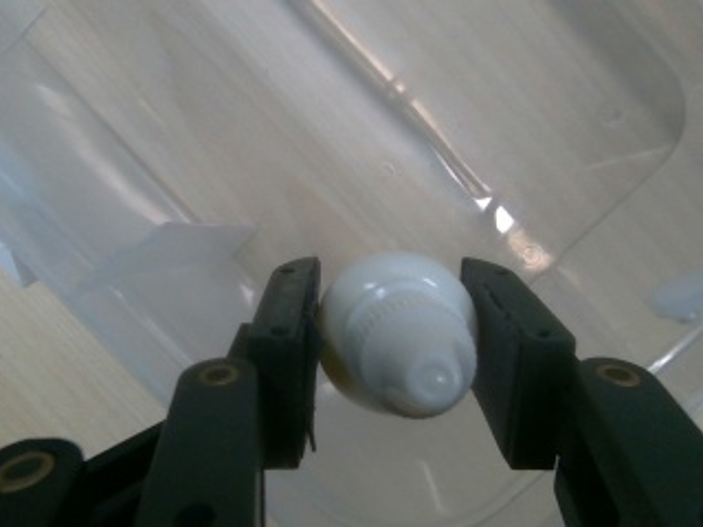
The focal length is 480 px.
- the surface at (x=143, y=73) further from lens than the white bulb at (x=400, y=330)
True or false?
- True.
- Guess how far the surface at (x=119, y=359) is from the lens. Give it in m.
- That's 0.198 metres.
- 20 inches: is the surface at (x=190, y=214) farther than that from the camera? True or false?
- False.
